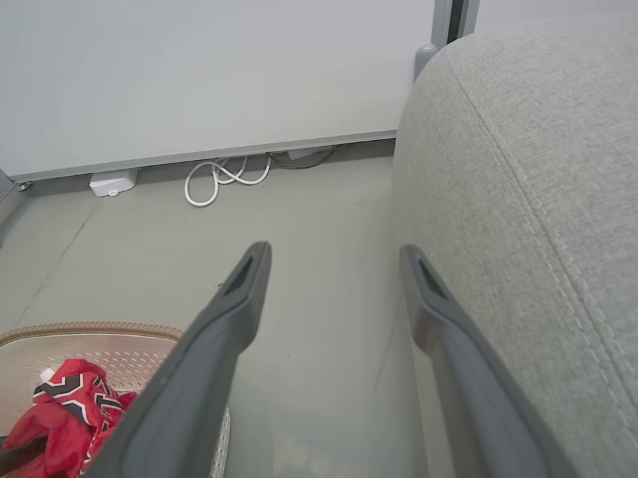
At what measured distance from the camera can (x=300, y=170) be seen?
0.744 meters

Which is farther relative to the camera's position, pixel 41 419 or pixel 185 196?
pixel 185 196

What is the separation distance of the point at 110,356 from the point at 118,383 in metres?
0.057

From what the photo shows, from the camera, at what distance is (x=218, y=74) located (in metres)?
0.580

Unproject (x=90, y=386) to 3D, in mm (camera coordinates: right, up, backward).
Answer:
(-228, -147, -328)

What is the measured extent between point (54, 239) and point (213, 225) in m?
0.346

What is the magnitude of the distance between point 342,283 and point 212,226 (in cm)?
29.8

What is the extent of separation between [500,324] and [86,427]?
0.368m

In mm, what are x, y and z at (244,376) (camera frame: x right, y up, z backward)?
(-102, -189, -451)

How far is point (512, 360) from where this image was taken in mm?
134

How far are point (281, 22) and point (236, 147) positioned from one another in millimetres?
263

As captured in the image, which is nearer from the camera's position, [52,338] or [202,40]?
[52,338]

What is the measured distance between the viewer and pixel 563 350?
11.6 cm

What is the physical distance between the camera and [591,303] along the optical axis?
0.374 ft

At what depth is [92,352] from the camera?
0.374 m

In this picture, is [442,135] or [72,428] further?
[72,428]

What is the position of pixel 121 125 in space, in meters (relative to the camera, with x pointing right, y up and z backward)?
(-0.392, 0.225, -0.652)

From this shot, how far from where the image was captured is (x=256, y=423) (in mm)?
410

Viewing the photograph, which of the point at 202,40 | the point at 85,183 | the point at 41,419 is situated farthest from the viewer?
the point at 85,183

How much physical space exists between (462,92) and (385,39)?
1.228ft

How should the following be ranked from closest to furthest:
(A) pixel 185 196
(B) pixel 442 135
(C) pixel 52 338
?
(B) pixel 442 135
(C) pixel 52 338
(A) pixel 185 196

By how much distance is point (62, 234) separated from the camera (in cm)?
70.0

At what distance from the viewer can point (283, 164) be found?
75.6 cm
